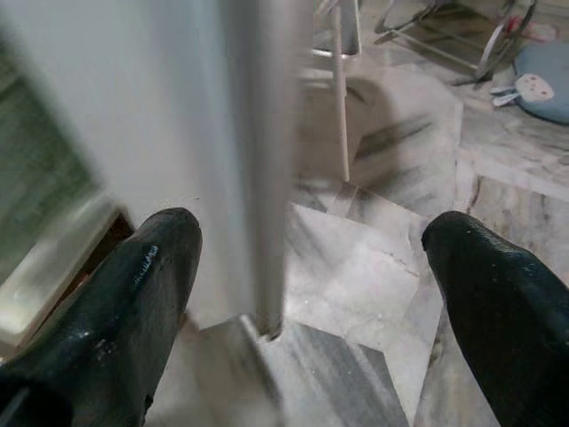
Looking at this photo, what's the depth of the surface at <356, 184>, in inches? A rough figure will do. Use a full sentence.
The surface at <356, 184> appears at a camera distance of 44 in.
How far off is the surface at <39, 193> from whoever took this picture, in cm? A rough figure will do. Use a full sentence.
The z-distance from the camera to the surface at <39, 193> is 64 cm.
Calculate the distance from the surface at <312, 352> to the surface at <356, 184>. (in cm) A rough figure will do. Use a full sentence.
The segment joining the surface at <312, 352> and the surface at <356, 184> has a length of 51 cm.
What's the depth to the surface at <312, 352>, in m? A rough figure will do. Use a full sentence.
Measured from the camera, the surface at <312, 352> is 0.83 m away.
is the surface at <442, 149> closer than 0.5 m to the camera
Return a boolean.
False
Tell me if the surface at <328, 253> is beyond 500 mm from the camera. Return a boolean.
True
